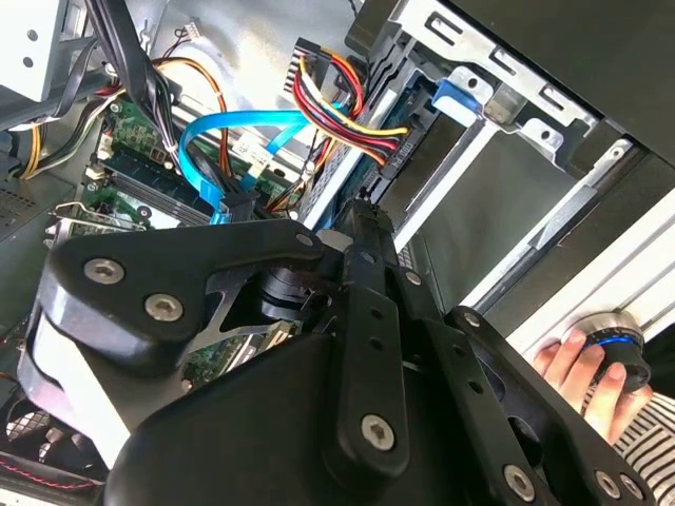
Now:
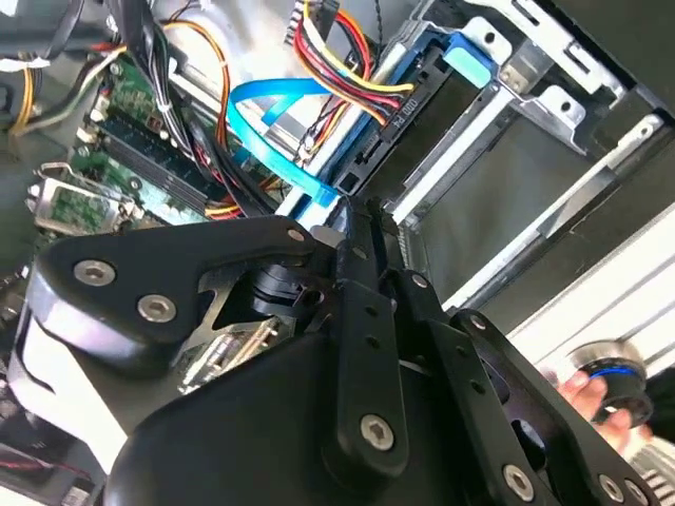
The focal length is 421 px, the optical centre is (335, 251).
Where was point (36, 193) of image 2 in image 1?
[53, 232]
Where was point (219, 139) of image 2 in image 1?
[223, 166]
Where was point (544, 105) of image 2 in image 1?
[526, 135]
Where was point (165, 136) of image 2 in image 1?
[169, 166]
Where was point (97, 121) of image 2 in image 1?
[104, 160]
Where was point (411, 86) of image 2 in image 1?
[406, 130]
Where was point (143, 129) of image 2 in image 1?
[148, 161]
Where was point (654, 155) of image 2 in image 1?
[626, 174]
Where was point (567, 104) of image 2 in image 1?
[547, 133]
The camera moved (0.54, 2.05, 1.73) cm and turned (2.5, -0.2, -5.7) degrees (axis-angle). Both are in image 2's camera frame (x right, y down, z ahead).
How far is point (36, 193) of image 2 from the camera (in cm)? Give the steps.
Same point in image 1: (53, 232)
Lens distortion: small
Without the rotation = (53, 232) rotated by (-2.5, 0.2, 5.7) degrees = (58, 223)
Parallax in y = 223 - 193 = 30 px
Pixels from centre = 223 - 251 = -28 px
Depth = (focal length * move down - pixels from centre * move ahead) / parallax = (421 * 2.05 - (-28) * 1.73) / 30 = (863.05 - (-48.44)) / 30 = 911.49 / 30 = 30.4 cm
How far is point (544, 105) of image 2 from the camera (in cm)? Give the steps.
Same point in image 1: (526, 135)
Lens distortion: small
Without the rotation = (526, 135) rotated by (-2.5, 0.2, 5.7) degrees = (535, 174)
Parallax in y = 174 - 105 = 69 px
Pixels from centre = 174 - 251 = -77 px
Depth = (focal length * move down - pixels from centre * move ahead) / parallax = (421 * 2.05 - (-77) * 1.73) / 69 = (863.05 - (-133.21)) / 69 = 996.26 / 69 = 14.4 cm
